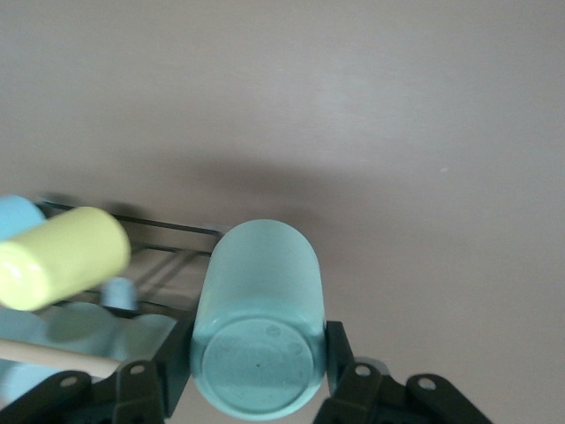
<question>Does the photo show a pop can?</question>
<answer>No.</answer>
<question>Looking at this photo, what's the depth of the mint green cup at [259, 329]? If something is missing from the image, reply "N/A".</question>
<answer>13.1 centimeters.</answer>
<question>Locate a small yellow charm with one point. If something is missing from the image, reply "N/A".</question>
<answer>N/A</answer>
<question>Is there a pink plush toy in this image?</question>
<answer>No.</answer>
